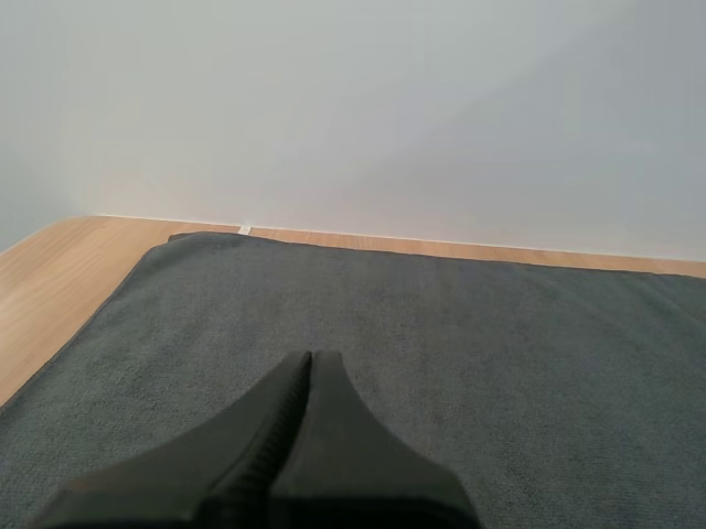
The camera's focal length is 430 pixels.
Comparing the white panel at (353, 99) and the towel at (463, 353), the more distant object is the white panel.
